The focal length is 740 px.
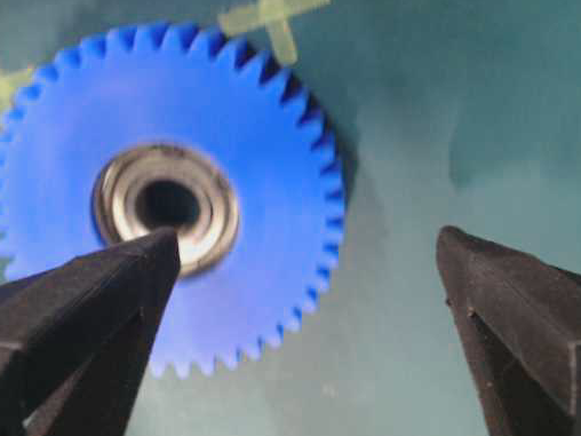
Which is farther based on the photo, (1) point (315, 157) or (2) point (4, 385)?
(1) point (315, 157)

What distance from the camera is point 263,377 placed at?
0.208 m

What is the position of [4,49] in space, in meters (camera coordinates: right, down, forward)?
(-0.069, -0.041, 0.182)

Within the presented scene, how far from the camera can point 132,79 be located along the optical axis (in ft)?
0.544

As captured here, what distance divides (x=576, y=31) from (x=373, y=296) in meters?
0.083

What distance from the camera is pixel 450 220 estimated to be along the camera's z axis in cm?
19.1

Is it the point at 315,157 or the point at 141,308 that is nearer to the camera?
the point at 141,308

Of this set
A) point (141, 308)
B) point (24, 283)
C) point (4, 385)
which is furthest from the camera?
point (141, 308)

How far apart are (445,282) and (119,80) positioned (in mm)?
84

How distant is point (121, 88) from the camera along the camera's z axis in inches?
6.56

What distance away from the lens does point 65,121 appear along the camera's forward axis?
170mm

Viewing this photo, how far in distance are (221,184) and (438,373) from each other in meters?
0.082

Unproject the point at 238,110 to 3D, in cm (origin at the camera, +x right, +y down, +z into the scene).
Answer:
(-1.2, -2.4, 16.6)

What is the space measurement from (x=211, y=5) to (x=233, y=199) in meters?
0.046

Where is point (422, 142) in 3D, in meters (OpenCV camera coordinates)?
(0.033, -0.019, 0.185)

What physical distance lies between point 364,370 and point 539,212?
0.209 feet

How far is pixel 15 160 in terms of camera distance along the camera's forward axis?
173 mm

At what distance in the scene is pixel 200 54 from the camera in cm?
16.3

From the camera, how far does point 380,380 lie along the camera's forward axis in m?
0.206

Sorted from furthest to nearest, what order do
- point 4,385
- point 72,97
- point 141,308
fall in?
point 72,97 → point 141,308 → point 4,385

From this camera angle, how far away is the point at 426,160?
0.186m

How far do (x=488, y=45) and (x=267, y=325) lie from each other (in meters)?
0.086

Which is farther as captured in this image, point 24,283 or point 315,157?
point 315,157
